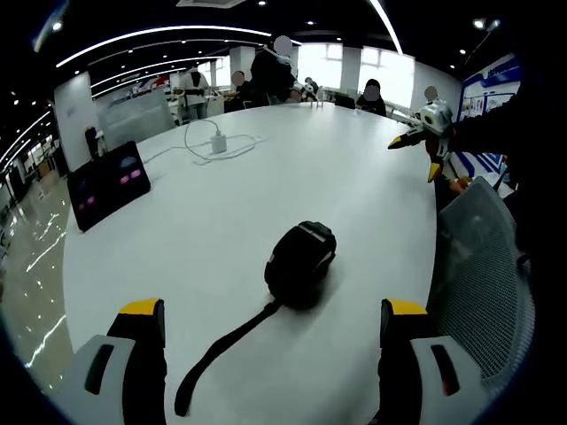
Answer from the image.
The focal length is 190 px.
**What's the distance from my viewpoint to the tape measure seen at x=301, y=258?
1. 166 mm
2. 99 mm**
1

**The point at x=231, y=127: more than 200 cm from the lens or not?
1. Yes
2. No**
2

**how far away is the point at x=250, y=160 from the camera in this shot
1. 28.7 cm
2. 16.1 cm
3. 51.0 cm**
3

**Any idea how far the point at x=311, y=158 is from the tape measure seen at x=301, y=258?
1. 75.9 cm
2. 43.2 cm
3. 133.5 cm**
2

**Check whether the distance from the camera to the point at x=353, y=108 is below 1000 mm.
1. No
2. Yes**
1

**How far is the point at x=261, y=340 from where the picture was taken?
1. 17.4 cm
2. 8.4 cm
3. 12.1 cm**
1

